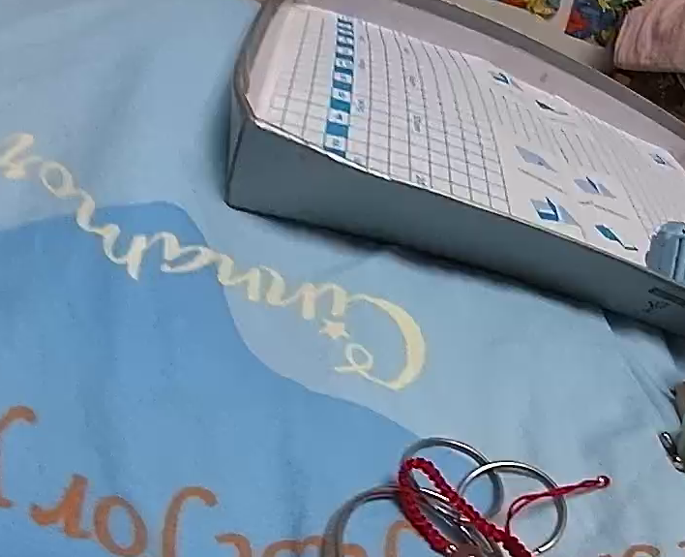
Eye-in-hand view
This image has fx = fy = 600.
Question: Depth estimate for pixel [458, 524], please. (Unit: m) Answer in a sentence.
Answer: The estimated depth of pixel [458, 524] from the camera is 0.130 m.

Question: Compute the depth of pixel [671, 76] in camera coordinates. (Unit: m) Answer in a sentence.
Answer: The range from the camera to pixel [671, 76] is 0.926 m.

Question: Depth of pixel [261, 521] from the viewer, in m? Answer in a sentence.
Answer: In camera coordinates, pixel [261, 521] has a depth of 0.108 m.

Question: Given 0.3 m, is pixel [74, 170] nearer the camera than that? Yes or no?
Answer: Yes.

